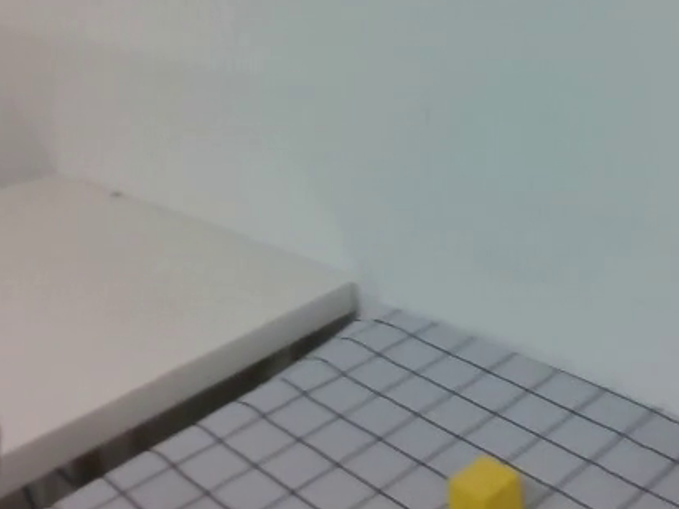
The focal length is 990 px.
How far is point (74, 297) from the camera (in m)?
0.91
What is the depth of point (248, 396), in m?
0.78
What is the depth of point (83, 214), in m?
1.08
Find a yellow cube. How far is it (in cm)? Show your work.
Position in the image: (487, 488)
Edge pixels: (449, 489), (519, 489)
Size in pixels = 519 − 449 = 70 px
Real size ≈ 4.3 cm
Distance from the camera = focal length × real size ÷ size in pixels = 990 × 4.3 ÷ 70 = 60.8 cm
